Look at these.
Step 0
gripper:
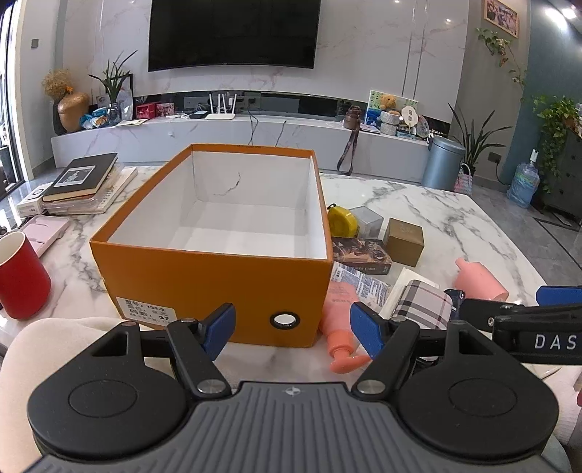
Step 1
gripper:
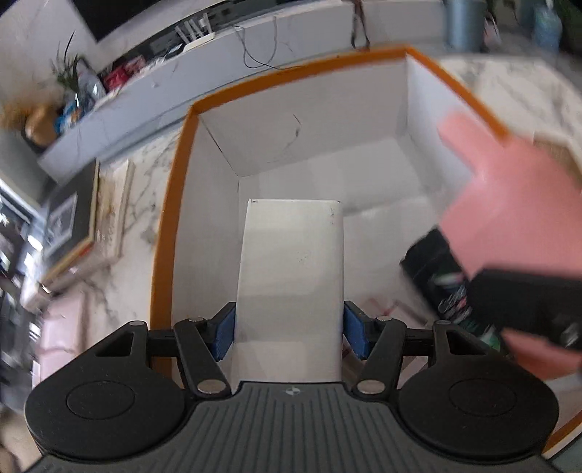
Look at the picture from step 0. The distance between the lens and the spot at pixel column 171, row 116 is 171.6 cm.
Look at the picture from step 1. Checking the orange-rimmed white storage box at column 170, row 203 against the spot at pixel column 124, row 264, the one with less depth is the orange-rimmed white storage box at column 170, row 203.
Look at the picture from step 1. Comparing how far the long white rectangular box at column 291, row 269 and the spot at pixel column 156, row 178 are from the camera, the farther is the spot at pixel column 156, row 178.
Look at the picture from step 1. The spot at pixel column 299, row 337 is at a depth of 12.6 cm.
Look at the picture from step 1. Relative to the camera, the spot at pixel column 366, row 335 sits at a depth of 10.1 cm.
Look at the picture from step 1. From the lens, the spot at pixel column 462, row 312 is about 15.9 cm away.
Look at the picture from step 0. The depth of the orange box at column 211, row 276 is 21.1 cm.
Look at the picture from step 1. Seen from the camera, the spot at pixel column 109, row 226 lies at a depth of 33.9 cm.
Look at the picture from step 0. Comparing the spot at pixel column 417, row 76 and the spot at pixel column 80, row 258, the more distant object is the spot at pixel column 417, row 76.
